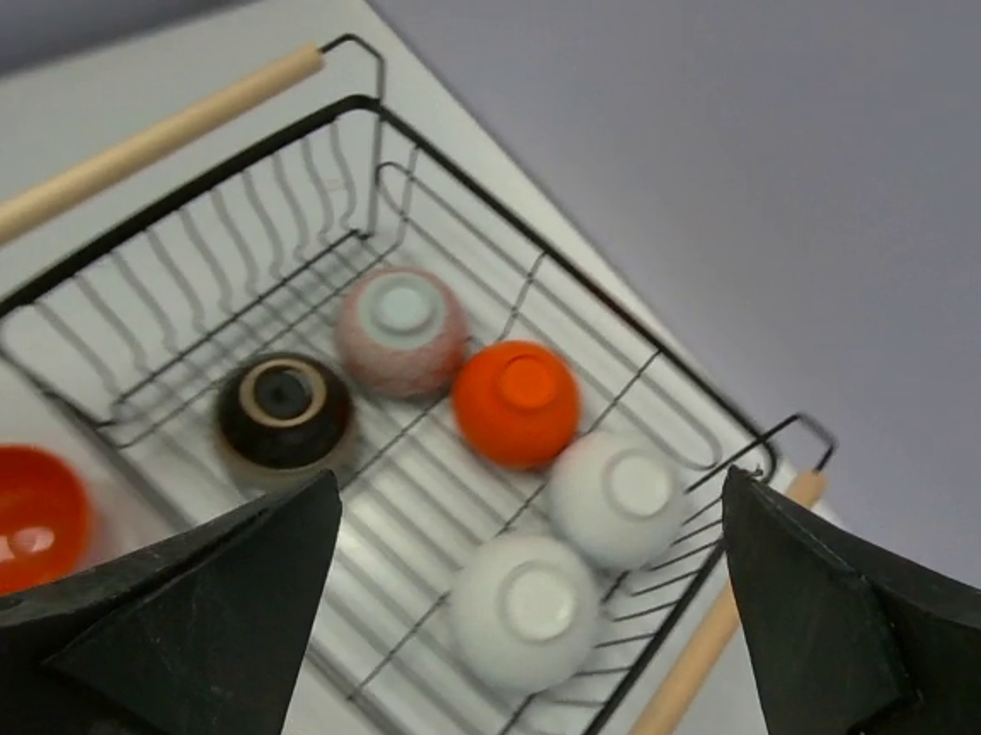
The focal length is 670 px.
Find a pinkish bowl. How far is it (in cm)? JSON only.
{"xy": [404, 329], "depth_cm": 52.5}
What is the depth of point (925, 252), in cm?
43.1
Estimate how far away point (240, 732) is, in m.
0.10
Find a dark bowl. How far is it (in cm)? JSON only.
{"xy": [285, 410], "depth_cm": 47.1}
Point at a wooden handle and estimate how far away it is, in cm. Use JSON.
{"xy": [155, 140], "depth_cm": 40.3}
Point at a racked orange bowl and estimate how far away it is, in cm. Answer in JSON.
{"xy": [516, 404], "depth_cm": 52.2}
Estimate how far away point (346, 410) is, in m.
0.51
